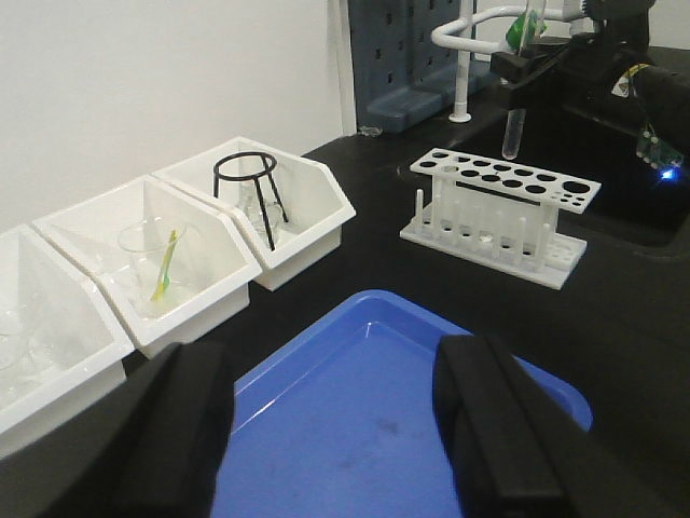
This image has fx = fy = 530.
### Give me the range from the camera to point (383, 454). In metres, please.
0.47 metres

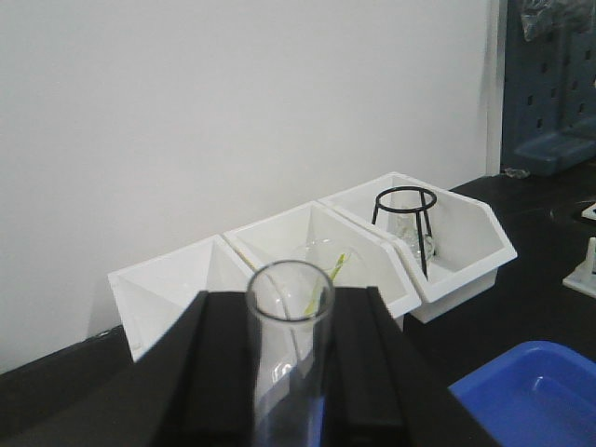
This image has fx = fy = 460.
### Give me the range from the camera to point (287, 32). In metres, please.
0.67 metres

